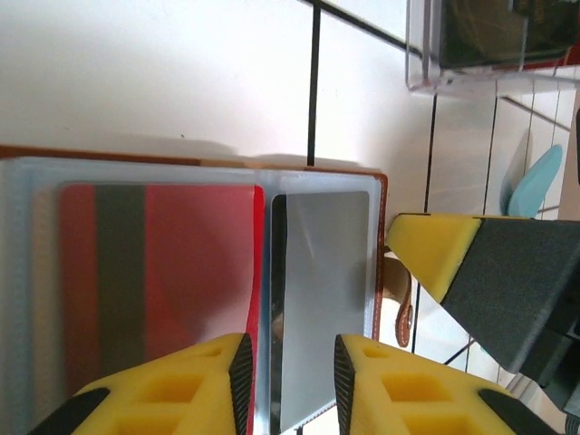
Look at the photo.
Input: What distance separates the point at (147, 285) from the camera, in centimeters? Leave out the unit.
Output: 9.2
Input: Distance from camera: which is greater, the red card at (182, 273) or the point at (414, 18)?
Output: point at (414, 18)
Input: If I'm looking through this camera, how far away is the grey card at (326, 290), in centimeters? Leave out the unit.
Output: 14.3
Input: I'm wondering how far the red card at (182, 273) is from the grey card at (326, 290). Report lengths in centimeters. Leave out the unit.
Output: 6.5
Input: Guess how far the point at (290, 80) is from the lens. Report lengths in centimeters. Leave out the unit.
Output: 12.6
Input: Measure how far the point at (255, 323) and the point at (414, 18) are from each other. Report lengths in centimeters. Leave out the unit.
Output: 15.9
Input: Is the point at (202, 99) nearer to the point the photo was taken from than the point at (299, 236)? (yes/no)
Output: Yes
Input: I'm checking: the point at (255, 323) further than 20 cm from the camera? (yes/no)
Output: No
